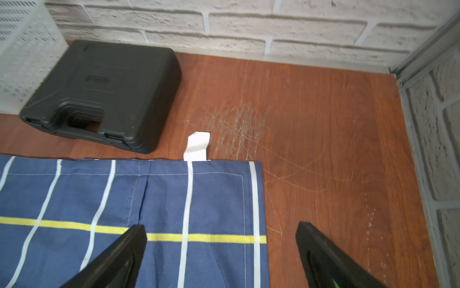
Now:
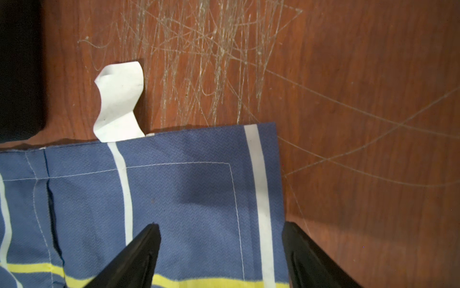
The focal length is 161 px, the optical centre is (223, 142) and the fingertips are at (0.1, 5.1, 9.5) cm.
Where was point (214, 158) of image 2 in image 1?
[235, 173]
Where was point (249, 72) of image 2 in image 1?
[251, 143]
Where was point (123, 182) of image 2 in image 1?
[189, 180]
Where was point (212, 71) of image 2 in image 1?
[238, 141]
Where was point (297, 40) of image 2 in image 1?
[268, 136]
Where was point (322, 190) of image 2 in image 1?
[279, 190]
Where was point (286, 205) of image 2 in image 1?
[264, 196]
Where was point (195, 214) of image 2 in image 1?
[224, 197]
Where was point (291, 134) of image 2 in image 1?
[266, 167]
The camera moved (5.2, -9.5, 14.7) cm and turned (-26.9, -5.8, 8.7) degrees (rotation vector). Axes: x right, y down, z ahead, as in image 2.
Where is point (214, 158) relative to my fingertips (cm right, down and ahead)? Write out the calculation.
In image 1: (235, 173)
Lens distortion: small
With the camera's turn undone = (235, 173) rotated by (26.9, 5.8, -8.7) degrees = (251, 92)
Shift in y = 92 - 158 = -66 px
Pixels from centre = 92 - 142 = -50 px
Depth = (focal length * move down - pixels from centre * move ahead) / shift = (161 * (-9.5) - (-50) * 14.7) / (-66) = (-1529.5 - (-735)) / (-66) = -794.5 / (-66) = 12.0 cm
Right of the camera = (x - centre x) * depth / focal length = (214 - 223) * 12.0 / 161 = -0.7 cm
Down from the camera = (y - centre y) * depth / focal length = (158 - 142) * 12.0 / 161 = 1.2 cm
Offset = (right, down, depth) - fingertips = (-0.7, 1.2, 12.0) - (0.1, 5.1, 9.5) = (-0.8, -3.9, 2.5) cm
Would the fingertips close on that exact spot? no
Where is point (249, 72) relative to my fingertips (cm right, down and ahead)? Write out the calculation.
In image 1: (251, 143)
Lens distortion: small
With the camera's turn undone = (251, 143) rotated by (26.9, 5.8, -8.7) degrees = (267, 54)
Shift in x = 267 - 249 = 18 px
Pixels from centre = 267 - 223 = 44 px
Depth = (focal length * move right - pixels from centre * move ahead) / shift = (161 * 5.2 - 44 * 14.7) / 18 = (837.2 - 646.8) / 18 = 190.4 / 18 = 10.6 cm
Right of the camera ~ 1.7 cm
Down from the camera ~ -4.2 cm
Offset = (right, down, depth) - fingertips = (1.7, -4.2, 10.6) - (0.1, 5.1, 9.5) = (1.6, -9.3, 1.1) cm
Would the fingertips close on that exact spot? no
